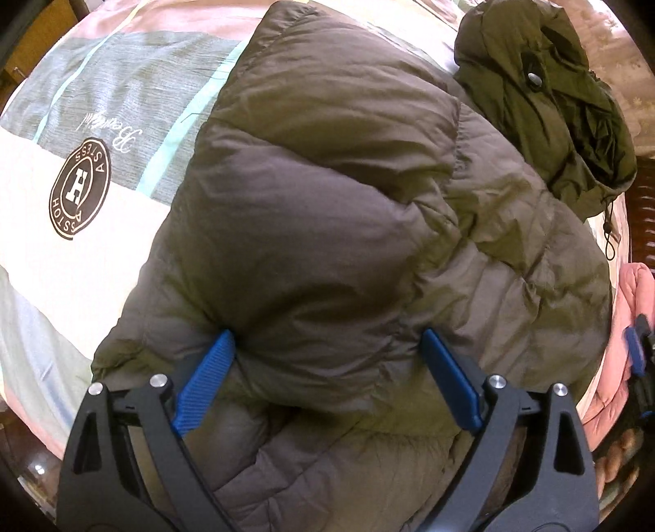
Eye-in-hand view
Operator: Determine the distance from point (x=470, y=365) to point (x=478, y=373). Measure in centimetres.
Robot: 0.5 cm
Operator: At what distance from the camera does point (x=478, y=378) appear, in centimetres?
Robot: 6.7 cm
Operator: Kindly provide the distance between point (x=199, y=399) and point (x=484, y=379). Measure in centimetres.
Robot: 9.7 cm
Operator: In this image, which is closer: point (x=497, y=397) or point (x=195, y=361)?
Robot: point (x=497, y=397)
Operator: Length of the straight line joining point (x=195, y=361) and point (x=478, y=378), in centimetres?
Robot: 10.0 cm
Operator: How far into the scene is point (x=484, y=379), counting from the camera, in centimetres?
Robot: 6.6 cm
